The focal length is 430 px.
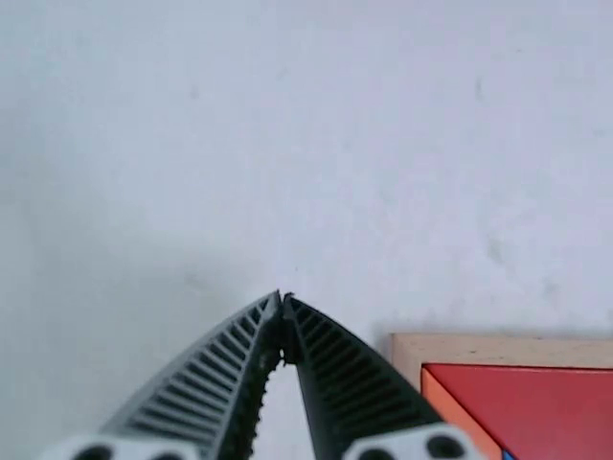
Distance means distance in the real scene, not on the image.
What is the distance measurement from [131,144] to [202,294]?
0.068 metres

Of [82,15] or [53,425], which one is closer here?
[53,425]

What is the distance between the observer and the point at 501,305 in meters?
0.160

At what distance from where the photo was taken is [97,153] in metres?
0.171

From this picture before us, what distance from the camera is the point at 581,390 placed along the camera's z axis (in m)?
0.151

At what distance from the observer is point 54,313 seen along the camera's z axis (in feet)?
0.506

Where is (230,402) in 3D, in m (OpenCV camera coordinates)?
(-0.016, 0.035, 0.090)

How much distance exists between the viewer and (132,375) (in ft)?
0.490

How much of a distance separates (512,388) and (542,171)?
3.39 inches

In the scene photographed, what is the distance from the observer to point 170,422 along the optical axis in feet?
0.276

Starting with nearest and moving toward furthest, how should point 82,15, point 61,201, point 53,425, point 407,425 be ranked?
point 407,425
point 53,425
point 61,201
point 82,15

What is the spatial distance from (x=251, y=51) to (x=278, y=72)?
15mm

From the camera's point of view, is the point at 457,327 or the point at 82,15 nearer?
the point at 457,327

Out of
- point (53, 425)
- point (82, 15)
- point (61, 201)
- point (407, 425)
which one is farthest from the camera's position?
point (82, 15)

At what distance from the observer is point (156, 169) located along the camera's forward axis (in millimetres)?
170

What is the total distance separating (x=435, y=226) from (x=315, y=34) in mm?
99

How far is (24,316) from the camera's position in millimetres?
154

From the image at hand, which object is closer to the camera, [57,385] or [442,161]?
[57,385]

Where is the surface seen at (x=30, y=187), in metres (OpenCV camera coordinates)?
(-0.106, -0.018, 0.167)

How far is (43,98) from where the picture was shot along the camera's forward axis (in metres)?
0.177

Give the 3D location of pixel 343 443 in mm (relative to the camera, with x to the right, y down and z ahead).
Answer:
(7, 39, 81)

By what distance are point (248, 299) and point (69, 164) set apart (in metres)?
0.089

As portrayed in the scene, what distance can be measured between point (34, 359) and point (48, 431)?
0.080ft
